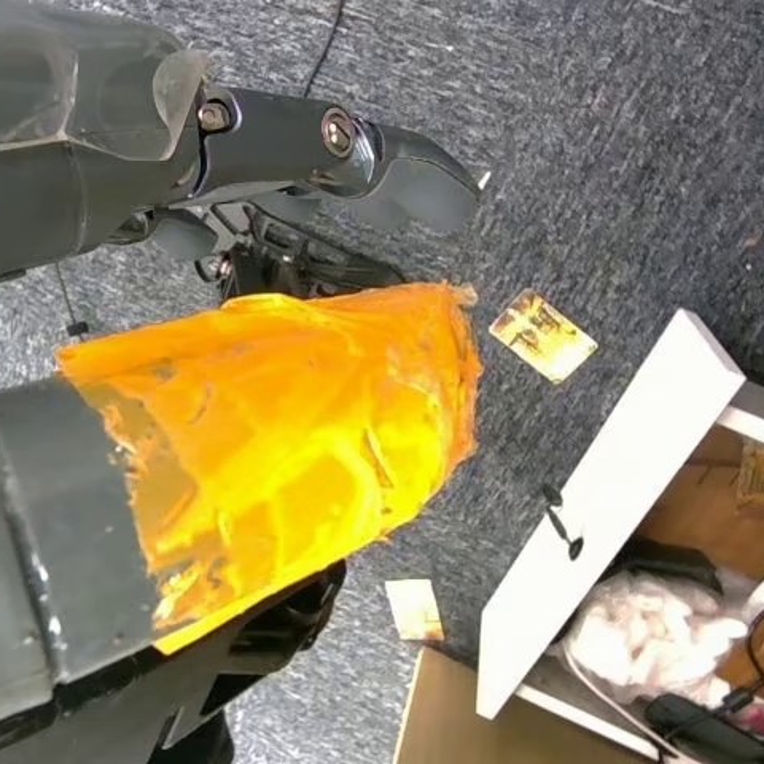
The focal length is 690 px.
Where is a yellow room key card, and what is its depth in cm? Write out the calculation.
Pixel: (532, 327)
Opposite edges: (507, 308), (577, 365)
Size in pixels = √((577 − 507)² + (365 − 308)²) = 90 px
True size ≈ 8.6 cm
Depth = focal length × true size / size in pixels = 690 × 8.6 / 90 = 65.9 cm
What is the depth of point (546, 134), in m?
0.581
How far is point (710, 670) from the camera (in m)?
0.609
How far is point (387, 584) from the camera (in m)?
0.825
